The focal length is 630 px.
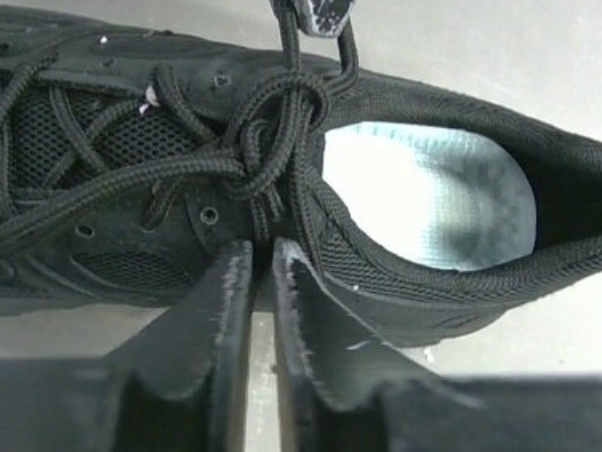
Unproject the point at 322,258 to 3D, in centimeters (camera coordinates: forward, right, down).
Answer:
(15.4, 0.5, 0.8)

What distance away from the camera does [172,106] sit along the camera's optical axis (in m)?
0.141

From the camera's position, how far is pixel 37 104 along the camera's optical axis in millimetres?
149

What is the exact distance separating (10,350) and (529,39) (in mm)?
272

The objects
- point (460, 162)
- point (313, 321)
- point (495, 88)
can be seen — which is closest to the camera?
point (313, 321)

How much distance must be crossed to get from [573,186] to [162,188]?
4.85 inches

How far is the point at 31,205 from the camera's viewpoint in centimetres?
14.2

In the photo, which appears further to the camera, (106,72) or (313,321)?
(106,72)

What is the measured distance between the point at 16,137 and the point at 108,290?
4.6cm

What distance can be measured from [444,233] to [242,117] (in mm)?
109

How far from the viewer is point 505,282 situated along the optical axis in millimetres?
179

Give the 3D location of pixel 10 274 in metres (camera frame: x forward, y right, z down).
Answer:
(0.158, -0.075, 0.013)

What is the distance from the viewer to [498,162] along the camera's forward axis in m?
0.227

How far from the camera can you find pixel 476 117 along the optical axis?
0.605 ft

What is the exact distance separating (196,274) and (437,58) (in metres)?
0.186

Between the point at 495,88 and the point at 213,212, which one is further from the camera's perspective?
the point at 495,88

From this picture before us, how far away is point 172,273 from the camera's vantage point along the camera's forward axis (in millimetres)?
155

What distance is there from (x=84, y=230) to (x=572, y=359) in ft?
0.796

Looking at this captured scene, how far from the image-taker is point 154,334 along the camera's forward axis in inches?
3.52

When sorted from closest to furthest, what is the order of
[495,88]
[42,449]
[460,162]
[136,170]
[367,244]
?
[42,449] < [136,170] < [367,244] < [460,162] < [495,88]

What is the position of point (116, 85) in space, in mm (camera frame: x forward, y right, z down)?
(145, -44, -34)

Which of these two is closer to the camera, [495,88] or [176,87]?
[176,87]

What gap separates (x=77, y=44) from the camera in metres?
0.159
